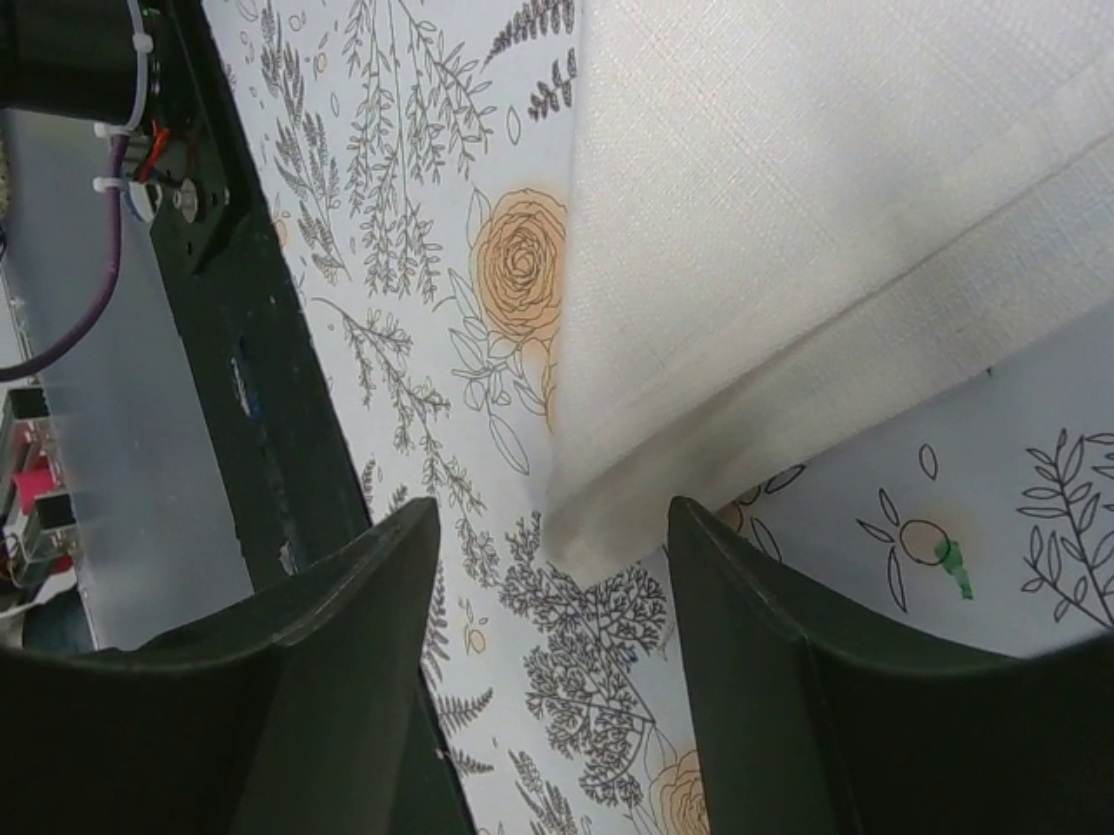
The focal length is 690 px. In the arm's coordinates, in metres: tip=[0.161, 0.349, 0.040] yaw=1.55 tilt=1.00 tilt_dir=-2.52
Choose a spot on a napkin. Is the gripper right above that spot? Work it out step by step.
Napkin: at (841, 204)
Spot straight below the gripper: (597, 500)
Offset right in the image ~ 0.053 m
Offset up in the image ~ 0.062 m
Image right, in the arm's axes = (cos(yaw), sin(yaw)) = (cos(1.55), sin(1.55)) = (0.021, 1.000)
Image up, in the arm's axes = (-sin(yaw), cos(yaw)) = (-1.000, 0.021)
Move = offset right * image right + offset up * image up = 0.053 * (0.021, 1.000) + 0.062 * (-1.000, 0.021) = (-0.061, 0.054) m
Goal = tip + move = (0.161, 0.349) + (-0.061, 0.054) = (0.100, 0.403) m
Distance to move = sqrt((-0.061)**2 + 0.054**2) = 0.081 m
Lined up (within 0.02 m)? 0.081 >= 0.02, so no
